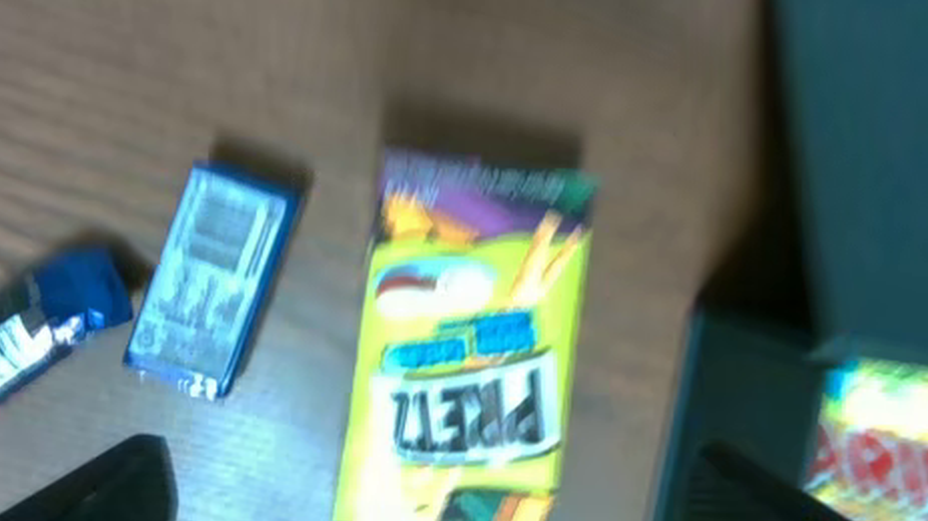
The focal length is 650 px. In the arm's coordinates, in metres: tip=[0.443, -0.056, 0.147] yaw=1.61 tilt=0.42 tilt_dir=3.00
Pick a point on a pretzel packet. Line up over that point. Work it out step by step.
Pretzel packet: pixel (482, 237)
Spot straight below the gripper: (389, 324)
Gap right in the picture ≈ 0.031 m
Gap up in the picture ≈ 0.030 m
Picture right, in the arm's axes = (cos(yaw), sin(yaw)) = (cos(1.61), sin(1.61)) = (-0.039, 0.999)
Picture up, in the arm's axes = (-sin(yaw), cos(yaw)) = (-0.999, -0.039)
Move = gap right · picture right + gap up · picture up = 0.031 · (-0.039, 0.999) + 0.030 · (-0.999, -0.039) = (-0.031, 0.030) m
Goal = tip + move = (0.443, -0.056) + (-0.031, 0.030) = (0.412, -0.026) m
Distance to move = √((-0.031)² + 0.030²) = 0.043 m
Lined up before the move (within 0.02 m)? 0.043 ≥ 0.02, so no
